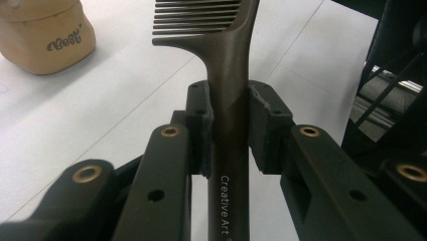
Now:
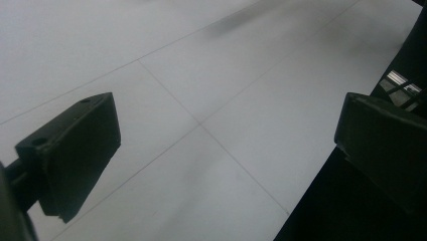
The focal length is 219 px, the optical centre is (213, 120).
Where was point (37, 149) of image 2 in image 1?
on the gripper
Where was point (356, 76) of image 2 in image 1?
hidden
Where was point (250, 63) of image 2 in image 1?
hidden
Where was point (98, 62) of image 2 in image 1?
out of view
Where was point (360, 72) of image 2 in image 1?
hidden
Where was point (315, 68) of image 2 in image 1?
hidden
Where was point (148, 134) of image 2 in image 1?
out of view
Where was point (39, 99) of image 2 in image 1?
out of view
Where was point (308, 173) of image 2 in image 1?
out of view
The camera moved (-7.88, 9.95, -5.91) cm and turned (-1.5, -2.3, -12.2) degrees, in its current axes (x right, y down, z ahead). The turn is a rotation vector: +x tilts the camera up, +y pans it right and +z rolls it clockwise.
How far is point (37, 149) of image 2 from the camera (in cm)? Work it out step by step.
Match in image 1: it moves with the camera, so can't triangulate
Depth ≈ 5.2 cm
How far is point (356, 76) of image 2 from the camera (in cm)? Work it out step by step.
Match in image 1: hidden, so can't triangulate
Depth ≈ 29.2 cm
